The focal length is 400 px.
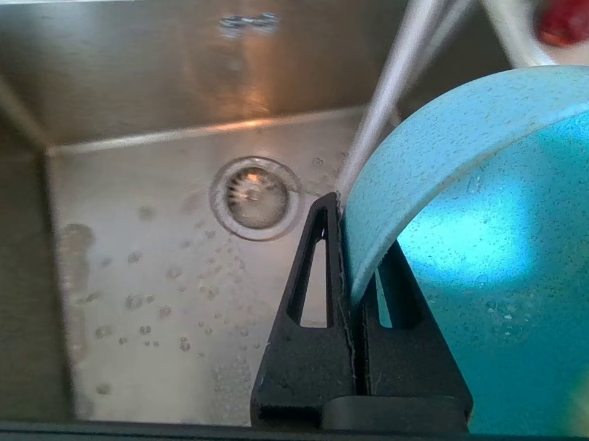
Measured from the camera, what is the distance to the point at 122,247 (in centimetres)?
49.3

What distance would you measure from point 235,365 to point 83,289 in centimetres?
19.8

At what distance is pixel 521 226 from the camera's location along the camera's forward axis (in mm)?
154

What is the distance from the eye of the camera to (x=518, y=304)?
15.7 cm

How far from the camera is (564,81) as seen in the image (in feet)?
0.29

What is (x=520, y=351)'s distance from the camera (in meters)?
0.15

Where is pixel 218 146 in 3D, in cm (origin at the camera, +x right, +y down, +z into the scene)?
(-10.4, -10.3, 55.2)

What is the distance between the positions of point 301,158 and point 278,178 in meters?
0.04

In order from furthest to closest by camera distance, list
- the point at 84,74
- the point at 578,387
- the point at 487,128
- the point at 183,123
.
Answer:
the point at 183,123, the point at 84,74, the point at 578,387, the point at 487,128

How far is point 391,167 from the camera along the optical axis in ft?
0.35

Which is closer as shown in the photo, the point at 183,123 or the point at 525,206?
the point at 525,206

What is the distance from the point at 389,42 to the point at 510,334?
413mm

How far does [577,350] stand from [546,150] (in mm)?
75

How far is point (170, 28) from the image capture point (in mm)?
376

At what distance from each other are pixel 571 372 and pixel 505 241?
52 mm

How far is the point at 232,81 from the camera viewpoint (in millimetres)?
472

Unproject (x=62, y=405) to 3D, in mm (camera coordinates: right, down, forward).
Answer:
(-232, 186, 400)

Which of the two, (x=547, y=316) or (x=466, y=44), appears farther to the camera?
(x=466, y=44)

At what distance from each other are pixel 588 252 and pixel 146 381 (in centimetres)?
44.4

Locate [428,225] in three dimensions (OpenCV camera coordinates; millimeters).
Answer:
(53, 2, 158)

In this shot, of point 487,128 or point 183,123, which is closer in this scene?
point 487,128

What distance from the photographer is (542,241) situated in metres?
0.15

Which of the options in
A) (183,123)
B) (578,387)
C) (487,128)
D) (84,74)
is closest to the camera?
(487,128)
